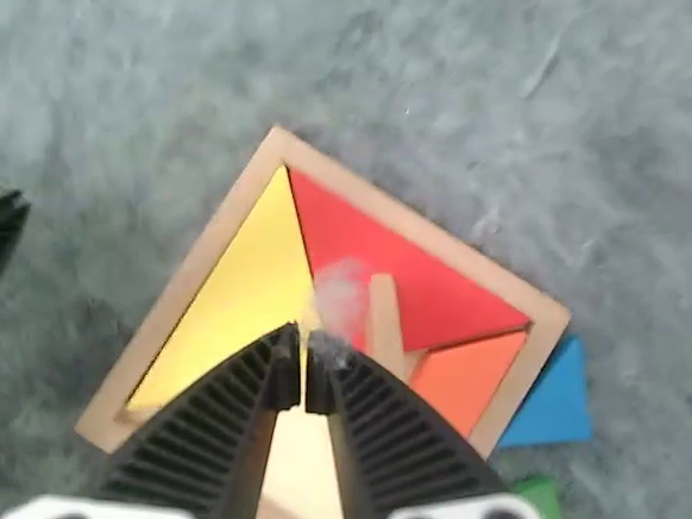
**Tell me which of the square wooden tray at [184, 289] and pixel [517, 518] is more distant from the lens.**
square wooden tray at [184, 289]

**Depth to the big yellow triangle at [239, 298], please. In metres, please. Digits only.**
0.181

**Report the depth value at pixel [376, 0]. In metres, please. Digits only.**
0.199

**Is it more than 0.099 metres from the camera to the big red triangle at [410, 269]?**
yes

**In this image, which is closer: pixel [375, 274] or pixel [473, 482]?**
pixel [473, 482]

